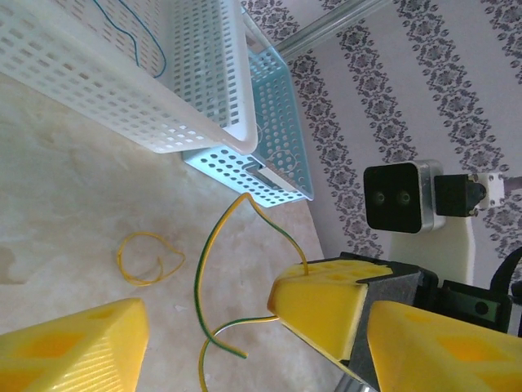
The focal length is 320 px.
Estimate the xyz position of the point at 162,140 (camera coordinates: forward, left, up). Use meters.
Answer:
(0.305, 0.088, 0.056)

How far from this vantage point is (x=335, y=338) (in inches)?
5.20

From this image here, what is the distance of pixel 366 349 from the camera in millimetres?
136

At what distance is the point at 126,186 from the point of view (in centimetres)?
30.0

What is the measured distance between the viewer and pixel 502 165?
1.962ft

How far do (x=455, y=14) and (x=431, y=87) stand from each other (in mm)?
149

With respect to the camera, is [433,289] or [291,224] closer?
[433,289]

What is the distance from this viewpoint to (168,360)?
276 mm

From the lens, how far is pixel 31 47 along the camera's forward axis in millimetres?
197

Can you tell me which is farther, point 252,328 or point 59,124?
point 252,328

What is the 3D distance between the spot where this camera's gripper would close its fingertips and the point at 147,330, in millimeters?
34

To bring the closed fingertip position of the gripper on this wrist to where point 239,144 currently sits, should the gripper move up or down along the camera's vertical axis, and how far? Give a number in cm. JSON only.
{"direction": "up", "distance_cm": 8.3}

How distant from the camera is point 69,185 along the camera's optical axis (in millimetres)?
253

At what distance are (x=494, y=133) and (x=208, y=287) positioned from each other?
2.002 feet

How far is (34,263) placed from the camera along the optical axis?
213 mm

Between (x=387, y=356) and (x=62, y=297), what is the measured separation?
0.220 metres

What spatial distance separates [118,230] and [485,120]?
0.680 m

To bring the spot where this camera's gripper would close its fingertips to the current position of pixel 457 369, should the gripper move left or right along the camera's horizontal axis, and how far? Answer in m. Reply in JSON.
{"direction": "right", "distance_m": 0.036}

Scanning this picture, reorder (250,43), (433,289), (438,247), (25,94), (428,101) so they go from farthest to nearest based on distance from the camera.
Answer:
(428,101), (250,43), (25,94), (438,247), (433,289)

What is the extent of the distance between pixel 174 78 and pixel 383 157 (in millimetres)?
497

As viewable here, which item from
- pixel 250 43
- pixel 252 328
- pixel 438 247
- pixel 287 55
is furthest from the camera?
pixel 287 55

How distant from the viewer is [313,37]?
76.9 centimetres

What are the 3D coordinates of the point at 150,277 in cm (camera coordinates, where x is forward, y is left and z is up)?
(29.0, 9.5, -7.1)

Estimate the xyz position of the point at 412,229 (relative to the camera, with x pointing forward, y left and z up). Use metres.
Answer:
(0.181, -0.089, -0.017)

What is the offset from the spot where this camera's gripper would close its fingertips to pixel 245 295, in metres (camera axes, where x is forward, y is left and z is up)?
(0.308, 0.014, -0.087)

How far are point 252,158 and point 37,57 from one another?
22.2 centimetres

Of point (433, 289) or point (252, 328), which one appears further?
point (252, 328)
